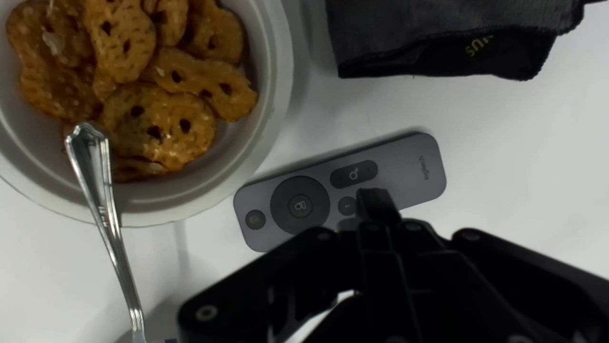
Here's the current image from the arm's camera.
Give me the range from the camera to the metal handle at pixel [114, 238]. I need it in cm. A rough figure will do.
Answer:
17cm
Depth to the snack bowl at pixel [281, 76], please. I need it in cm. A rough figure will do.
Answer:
17cm
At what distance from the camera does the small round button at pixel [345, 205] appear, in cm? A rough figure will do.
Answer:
23cm
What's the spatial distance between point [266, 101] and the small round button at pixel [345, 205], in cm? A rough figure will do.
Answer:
9cm
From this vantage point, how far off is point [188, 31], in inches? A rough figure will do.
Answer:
7in
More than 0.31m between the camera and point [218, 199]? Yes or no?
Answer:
no
